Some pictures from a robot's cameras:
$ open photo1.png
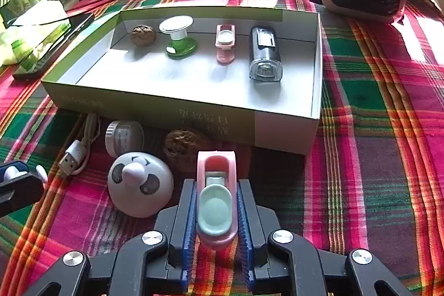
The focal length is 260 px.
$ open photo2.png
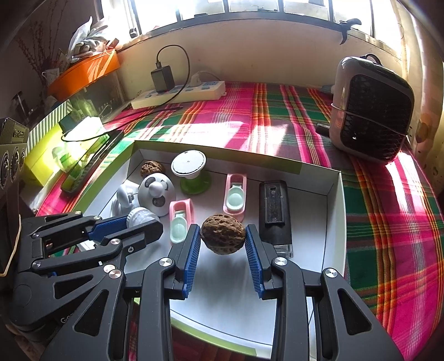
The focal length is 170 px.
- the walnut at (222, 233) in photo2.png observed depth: 10.5 cm.
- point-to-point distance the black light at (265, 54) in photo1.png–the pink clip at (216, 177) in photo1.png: 12.7 cm.
